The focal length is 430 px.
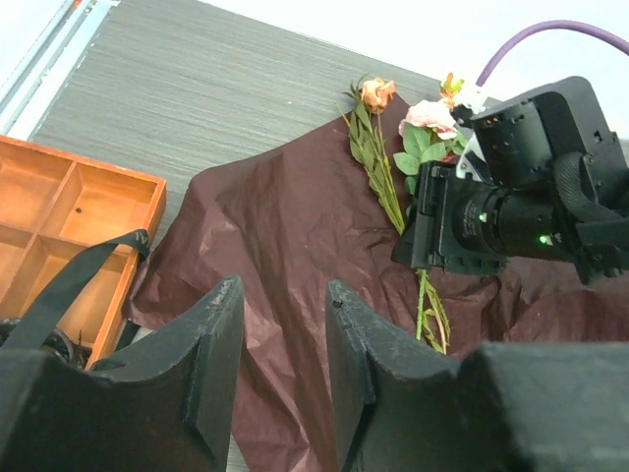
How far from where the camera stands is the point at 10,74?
0.512 metres

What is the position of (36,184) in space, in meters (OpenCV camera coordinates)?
(-0.285, -0.053, 0.417)

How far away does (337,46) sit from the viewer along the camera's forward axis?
0.679 m

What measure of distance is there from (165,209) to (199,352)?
0.400 metres

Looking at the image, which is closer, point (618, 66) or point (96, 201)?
point (96, 201)

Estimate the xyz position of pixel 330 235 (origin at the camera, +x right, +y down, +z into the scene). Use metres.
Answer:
(0.018, -0.001, 0.495)

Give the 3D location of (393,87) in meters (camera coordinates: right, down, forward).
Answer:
(0.108, -0.206, 0.594)

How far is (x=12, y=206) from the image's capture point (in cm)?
40.1

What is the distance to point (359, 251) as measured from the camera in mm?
497

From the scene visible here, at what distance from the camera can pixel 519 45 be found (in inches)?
26.58

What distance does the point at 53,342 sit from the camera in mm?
308

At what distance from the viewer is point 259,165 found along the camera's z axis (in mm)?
476

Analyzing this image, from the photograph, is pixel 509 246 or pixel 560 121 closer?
pixel 560 121

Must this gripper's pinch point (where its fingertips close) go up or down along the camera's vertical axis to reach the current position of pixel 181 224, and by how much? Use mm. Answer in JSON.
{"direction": "up", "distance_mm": 29}

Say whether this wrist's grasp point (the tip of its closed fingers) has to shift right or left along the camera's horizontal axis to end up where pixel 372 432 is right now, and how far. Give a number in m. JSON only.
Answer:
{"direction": "right", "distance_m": 0.020}

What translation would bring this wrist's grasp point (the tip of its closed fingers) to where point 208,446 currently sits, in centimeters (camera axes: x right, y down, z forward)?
(-1.0, 2.4, -6.4)

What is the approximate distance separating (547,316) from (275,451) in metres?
0.305

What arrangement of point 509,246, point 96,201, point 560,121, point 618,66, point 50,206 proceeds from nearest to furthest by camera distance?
point 560,121
point 509,246
point 50,206
point 96,201
point 618,66

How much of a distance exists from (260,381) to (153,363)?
0.270 metres

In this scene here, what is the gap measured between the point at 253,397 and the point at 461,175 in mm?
259

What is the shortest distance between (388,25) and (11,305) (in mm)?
628

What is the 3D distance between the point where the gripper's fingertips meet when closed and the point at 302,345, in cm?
26.4

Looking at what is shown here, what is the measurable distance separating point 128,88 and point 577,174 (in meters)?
0.491

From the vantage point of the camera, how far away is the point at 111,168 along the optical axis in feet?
1.327

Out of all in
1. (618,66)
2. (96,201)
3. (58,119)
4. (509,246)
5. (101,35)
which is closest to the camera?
(509,246)

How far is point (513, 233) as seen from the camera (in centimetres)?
31.3

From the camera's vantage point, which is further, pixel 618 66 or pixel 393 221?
pixel 618 66
